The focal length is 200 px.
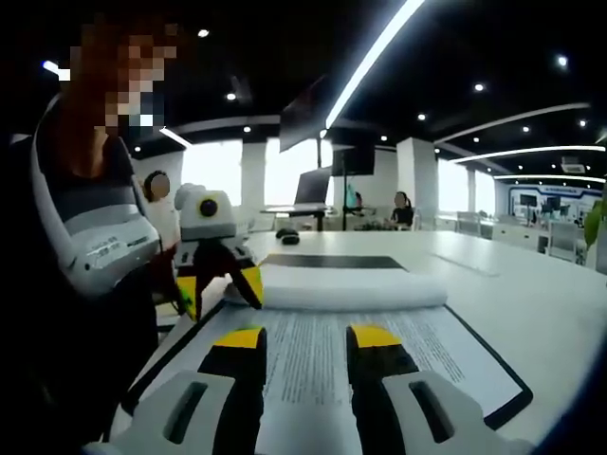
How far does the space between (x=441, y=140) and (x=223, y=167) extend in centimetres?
562.5

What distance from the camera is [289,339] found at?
19.0 centimetres

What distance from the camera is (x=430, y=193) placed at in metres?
4.078

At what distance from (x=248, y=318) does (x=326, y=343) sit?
10.5cm

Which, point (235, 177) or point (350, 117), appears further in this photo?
point (235, 177)

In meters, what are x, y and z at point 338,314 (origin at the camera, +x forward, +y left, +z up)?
(0.242, -0.040, -0.103)

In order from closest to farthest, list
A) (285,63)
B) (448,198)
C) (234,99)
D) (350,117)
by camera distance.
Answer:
1. (285,63)
2. (234,99)
3. (350,117)
4. (448,198)

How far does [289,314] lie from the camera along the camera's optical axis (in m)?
0.243

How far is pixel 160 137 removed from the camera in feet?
12.261

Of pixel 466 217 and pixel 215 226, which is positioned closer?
pixel 215 226

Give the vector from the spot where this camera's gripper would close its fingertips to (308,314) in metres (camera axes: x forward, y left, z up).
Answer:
(0.116, 0.009, -0.048)

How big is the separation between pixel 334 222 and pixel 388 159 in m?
3.635

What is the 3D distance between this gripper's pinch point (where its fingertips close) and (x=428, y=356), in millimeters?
124

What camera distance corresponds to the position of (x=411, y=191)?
416.3 centimetres

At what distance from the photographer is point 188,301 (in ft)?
0.486

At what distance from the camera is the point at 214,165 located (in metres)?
4.602

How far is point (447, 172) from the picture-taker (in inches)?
175.13

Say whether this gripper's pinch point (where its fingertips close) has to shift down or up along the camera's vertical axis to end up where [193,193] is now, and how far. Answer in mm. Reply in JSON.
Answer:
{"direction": "up", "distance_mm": 108}

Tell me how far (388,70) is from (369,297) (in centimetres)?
330.7

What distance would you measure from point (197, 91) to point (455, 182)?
6.581 meters

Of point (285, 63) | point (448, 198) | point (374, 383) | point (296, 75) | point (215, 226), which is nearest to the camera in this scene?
point (374, 383)

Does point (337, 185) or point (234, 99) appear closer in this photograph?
point (234, 99)

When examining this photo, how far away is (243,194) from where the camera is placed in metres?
4.815

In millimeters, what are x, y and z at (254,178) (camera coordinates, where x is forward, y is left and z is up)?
(4793, 1302, 1379)

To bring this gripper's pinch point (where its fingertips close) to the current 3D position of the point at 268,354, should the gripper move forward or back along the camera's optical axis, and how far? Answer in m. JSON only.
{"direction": "forward", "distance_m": 0.036}

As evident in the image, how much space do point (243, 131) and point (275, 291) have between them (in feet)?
16.750

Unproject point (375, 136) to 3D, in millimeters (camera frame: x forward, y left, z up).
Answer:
(4535, -1756, 2489)
